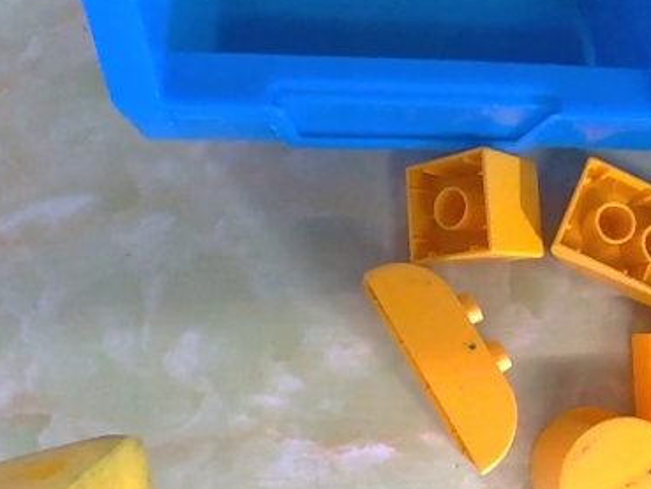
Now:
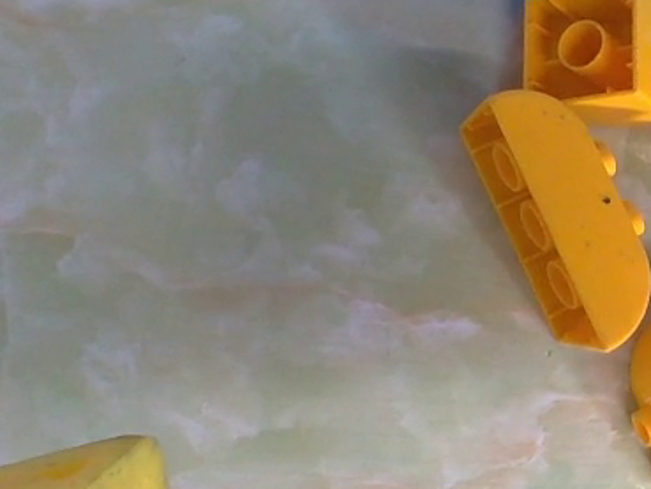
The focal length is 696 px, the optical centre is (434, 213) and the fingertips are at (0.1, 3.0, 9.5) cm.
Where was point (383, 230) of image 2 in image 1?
[305, 377]
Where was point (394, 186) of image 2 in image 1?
[311, 338]
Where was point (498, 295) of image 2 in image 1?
[408, 421]
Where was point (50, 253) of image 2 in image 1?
[31, 430]
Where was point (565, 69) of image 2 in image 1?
[441, 229]
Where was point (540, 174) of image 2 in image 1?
[411, 331]
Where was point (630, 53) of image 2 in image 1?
[485, 217]
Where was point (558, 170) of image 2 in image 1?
[426, 326]
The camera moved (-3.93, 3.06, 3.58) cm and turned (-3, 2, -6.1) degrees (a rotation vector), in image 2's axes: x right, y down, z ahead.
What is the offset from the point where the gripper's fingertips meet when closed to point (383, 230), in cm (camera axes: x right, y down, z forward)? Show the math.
Same point in image 1: (305, 377)
Lens distortion: small
Without the rotation = (305, 377) rotated by (3, -2, 6.1) degrees = (266, 324)
Parallax in x = 266 - 383 = -117 px
Pixels from centre = 266 - 434 = -168 px
Depth = (focal length * move right - pixels from centre * move ahead) / parallax = (696 * (-3.93) - (-168) * 3.58) / (-117) = (-2735.28 - (-601.44)) / (-117) = -2133.84 / (-117) = 18.2 cm
Right of the camera = (x - centre x) * depth / focal length = (383 - 434) * 18.2 / 696 = -1.3 cm
Down from the camera = (y - centre y) * depth / focal length = (230 - 213) * 18.2 / 696 = 0.4 cm
Offset = (right, down, depth) - fingertips = (-1.3, 0.4, 18.2) - (0.1, 3.0, 9.5) = (-1.4, -2.6, 8.7) cm
Would the fingertips close on that exact spot? no
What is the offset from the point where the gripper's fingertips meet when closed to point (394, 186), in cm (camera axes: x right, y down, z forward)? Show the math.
Same point in image 1: (311, 338)
Lens distortion: small
Without the rotation = (311, 338) rotated by (3, -2, 6.1) degrees = (276, 286)
Parallax in x = 276 - 394 = -118 px
Pixels from centre = 276 - 434 = -158 px
Depth = (focal length * move right - pixels from centre * move ahead) / parallax = (696 * (-3.93) - (-158) * 3.58) / (-118) = (-2735.28 - (-565.64)) / (-118) = -2169.64 / (-118) = 18.4 cm
Right of the camera = (x - centre x) * depth / focal length = (394 - 434) * 18.4 / 696 = -1.1 cm
Down from the camera = (y - centre y) * depth / focal length = (186 - 213) * 18.4 / 696 = -0.7 cm
Offset = (right, down, depth) - fingertips = (-1.1, -0.7, 18.4) - (0.1, 3.0, 9.5) = (-1.2, -3.7, 8.9) cm
Would the fingertips close on that exact spot? no
